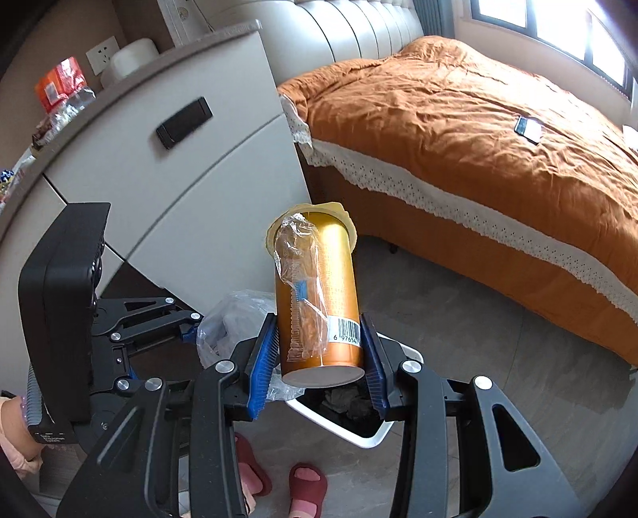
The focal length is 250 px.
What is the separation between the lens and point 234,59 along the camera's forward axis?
22.3 cm

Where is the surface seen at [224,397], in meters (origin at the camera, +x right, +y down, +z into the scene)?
(-0.029, 0.041, 0.063)

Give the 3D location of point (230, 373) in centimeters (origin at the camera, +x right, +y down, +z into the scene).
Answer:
(-2.9, 3.6, 7.1)

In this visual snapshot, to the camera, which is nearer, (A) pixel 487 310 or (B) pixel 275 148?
(B) pixel 275 148

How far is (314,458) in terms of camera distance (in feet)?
1.789

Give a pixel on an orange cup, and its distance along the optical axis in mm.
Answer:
(319,295), 100 mm

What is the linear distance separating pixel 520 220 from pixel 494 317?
1.390ft

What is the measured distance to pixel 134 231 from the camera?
0.739 ft

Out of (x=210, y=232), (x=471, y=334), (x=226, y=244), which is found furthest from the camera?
(x=471, y=334)

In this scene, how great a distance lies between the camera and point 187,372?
2.318 feet

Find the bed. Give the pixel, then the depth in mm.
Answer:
[479, 132], 403 mm

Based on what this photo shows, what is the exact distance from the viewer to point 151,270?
0.264 meters

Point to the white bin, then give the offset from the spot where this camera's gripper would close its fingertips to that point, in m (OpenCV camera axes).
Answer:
(359, 432), offset (0.075, 0.280, 0.239)

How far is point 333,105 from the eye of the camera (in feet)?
1.730

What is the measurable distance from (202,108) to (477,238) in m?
0.588

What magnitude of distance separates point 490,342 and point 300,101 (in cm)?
89.4

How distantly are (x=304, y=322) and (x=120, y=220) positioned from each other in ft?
0.826

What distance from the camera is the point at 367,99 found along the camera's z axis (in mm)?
522

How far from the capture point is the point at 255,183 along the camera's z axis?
1.200ft

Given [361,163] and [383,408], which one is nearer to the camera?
[383,408]
